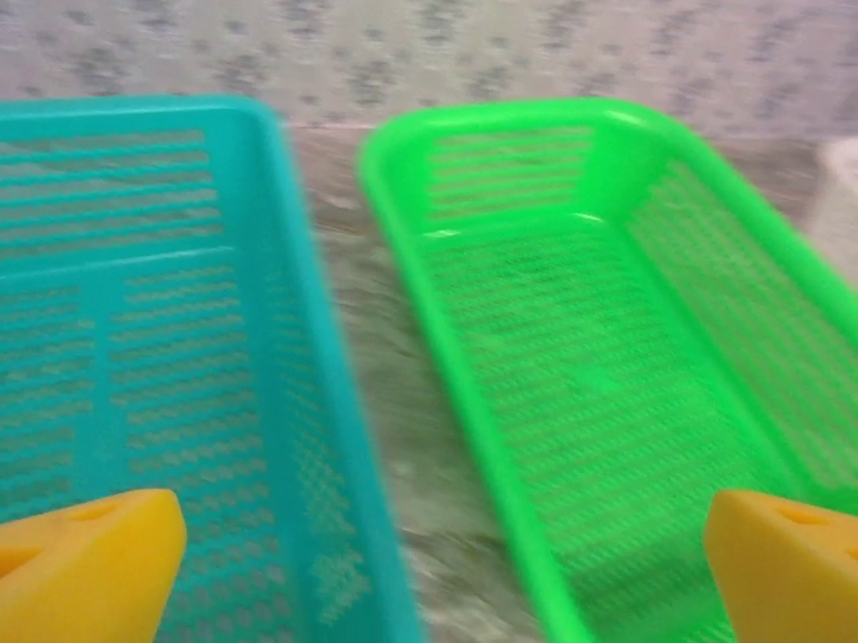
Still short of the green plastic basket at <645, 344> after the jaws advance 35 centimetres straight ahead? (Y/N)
N.
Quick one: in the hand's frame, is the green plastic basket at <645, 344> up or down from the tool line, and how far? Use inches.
Shift 4.4 inches down.
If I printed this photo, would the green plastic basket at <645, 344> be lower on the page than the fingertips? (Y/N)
N.
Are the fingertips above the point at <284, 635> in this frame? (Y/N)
Y.
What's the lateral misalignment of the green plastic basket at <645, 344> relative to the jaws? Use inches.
Close to 6.0 inches right.
